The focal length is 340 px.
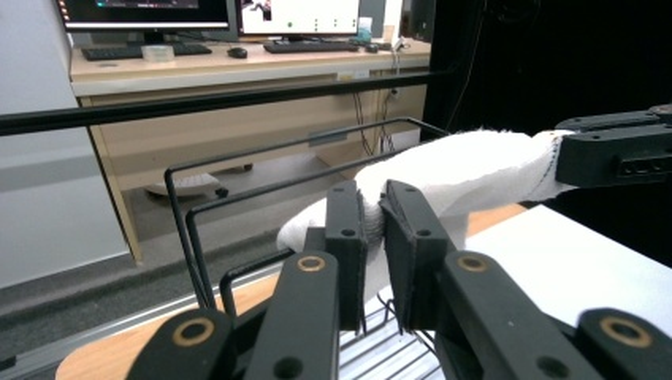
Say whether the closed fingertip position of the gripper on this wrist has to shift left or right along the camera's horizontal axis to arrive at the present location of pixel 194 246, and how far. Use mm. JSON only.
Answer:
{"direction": "left", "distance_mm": 80}

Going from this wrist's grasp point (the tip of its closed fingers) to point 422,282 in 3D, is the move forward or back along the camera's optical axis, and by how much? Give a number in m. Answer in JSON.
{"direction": "back", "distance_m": 0.035}

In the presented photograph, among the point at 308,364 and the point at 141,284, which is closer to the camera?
the point at 308,364

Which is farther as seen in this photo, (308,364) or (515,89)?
(515,89)

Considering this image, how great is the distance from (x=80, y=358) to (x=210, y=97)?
70.1cm

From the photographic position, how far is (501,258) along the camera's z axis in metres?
0.547

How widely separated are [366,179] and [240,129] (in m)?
1.339

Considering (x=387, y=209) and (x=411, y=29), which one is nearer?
(x=387, y=209)

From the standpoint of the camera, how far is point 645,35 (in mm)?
1041

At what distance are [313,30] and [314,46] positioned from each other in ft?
0.510

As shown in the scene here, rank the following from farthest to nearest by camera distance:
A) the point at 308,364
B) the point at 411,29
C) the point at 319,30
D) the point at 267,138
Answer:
the point at 411,29 > the point at 319,30 > the point at 267,138 > the point at 308,364

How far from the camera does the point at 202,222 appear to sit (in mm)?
1597

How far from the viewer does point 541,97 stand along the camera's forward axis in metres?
1.366

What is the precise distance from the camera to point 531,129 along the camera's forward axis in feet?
4.690

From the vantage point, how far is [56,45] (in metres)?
0.924

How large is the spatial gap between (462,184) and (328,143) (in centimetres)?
154.6

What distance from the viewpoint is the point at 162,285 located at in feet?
4.104

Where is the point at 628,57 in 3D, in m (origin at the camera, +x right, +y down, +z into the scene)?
(0.941, -0.422, 1.091)

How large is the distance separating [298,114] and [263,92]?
0.482 meters

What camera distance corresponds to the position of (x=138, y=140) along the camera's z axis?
117.9 centimetres

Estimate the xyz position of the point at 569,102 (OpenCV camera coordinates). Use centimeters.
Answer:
(88.2, -32.7, 127.6)

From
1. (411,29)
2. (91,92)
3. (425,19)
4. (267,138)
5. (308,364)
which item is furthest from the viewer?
(411,29)

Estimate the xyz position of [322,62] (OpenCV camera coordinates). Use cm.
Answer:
(-4.9, -51.5, 139.0)

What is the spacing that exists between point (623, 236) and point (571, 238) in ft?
2.855

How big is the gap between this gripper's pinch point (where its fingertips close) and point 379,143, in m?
1.713

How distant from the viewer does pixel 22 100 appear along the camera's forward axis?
0.935 meters

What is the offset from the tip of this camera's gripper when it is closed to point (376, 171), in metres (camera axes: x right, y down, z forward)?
(0.002, -0.012, -0.006)
